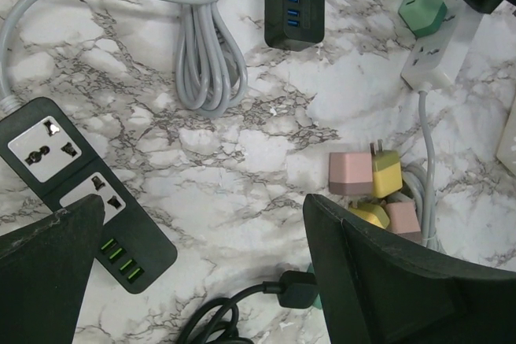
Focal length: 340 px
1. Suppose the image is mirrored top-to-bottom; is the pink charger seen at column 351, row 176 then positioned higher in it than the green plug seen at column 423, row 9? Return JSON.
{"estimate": "yes"}
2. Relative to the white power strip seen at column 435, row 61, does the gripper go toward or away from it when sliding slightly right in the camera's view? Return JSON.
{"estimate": "toward"}
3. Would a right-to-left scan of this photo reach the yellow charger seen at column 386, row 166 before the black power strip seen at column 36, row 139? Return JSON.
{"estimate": "yes"}
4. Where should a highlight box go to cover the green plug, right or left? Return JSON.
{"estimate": "right"}
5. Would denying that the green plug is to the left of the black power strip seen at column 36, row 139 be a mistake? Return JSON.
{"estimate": "no"}
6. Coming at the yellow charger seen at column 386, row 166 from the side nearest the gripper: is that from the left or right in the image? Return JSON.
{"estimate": "left"}
